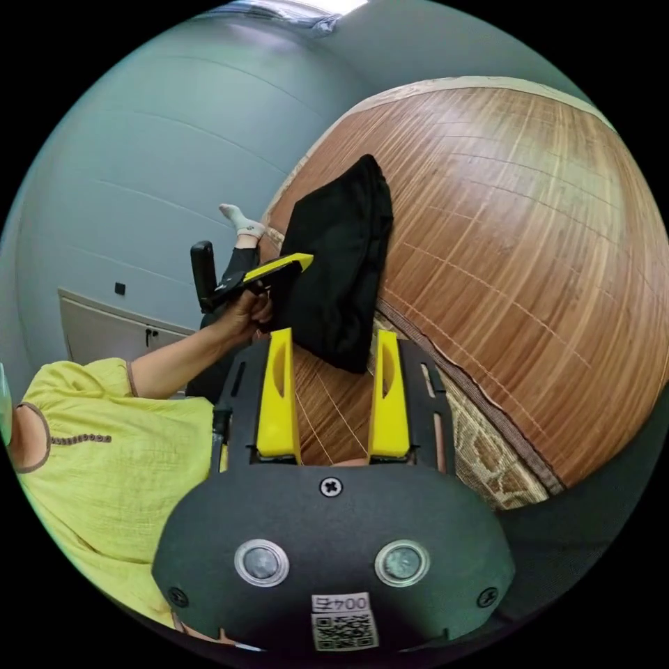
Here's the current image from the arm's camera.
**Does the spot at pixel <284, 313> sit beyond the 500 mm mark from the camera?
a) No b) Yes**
a)

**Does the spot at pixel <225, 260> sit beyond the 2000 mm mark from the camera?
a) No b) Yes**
a)

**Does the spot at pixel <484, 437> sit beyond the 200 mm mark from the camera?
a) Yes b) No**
b)

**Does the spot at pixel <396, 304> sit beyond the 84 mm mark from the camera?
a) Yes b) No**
a)

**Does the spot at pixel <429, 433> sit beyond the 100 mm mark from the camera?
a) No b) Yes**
a)

